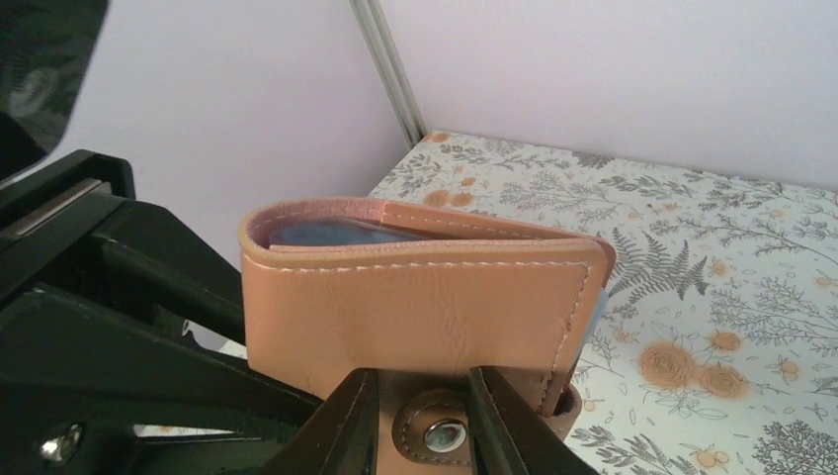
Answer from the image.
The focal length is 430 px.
Aiming the tool tip at the card holder at column 478, row 297 without moving forward requires 9 mm right and 28 mm up.
From where the picture was taken, the card holder at column 478, row 297 is about 80 mm away.
